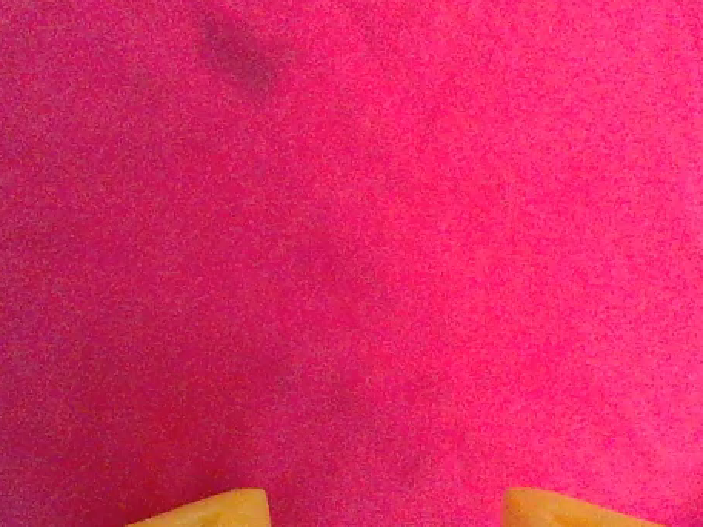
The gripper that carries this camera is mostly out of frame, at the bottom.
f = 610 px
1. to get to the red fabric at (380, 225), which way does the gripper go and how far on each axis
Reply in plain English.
Approximately 0.1 centimeters to the left, 3.7 centimeters up and 3.1 centimeters forward.
